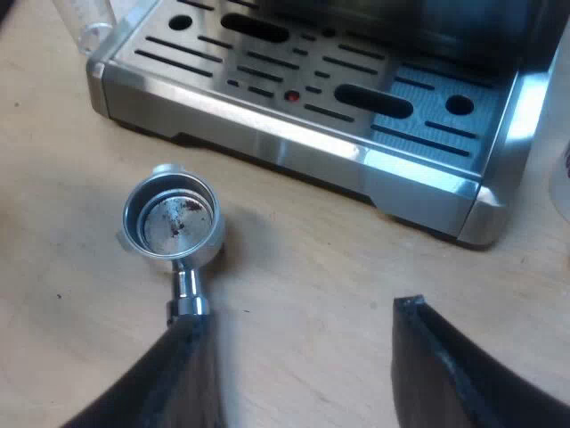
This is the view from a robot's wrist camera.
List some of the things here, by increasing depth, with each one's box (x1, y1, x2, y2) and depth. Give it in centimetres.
1. metal portafilter: [123, 164, 224, 325], 35.2 cm
2. silver espresso machine: [87, 0, 570, 245], 37.2 cm
3. clear glass cup: [53, 0, 116, 55], 46.7 cm

